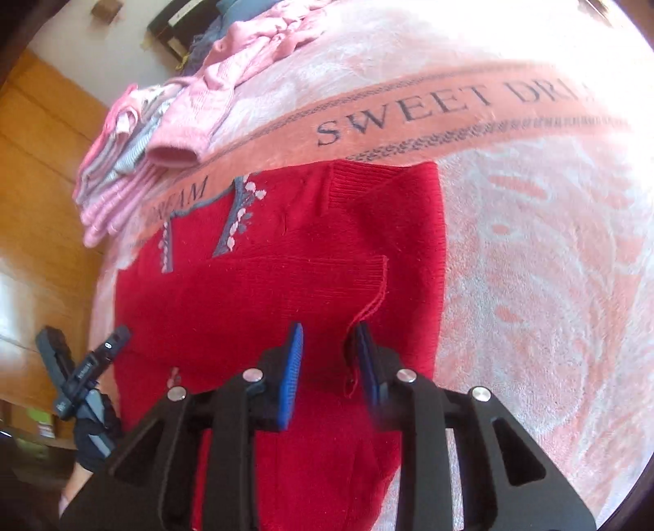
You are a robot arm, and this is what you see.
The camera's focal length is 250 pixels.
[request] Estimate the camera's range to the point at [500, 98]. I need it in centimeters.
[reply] 15.4 cm
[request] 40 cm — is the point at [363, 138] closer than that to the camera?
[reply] Yes
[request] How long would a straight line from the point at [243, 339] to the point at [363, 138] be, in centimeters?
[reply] 19.8 cm
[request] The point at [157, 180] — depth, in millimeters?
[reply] 438 mm
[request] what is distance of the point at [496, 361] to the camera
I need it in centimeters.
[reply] 11.1 cm
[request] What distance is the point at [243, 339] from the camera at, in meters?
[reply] 0.173 m
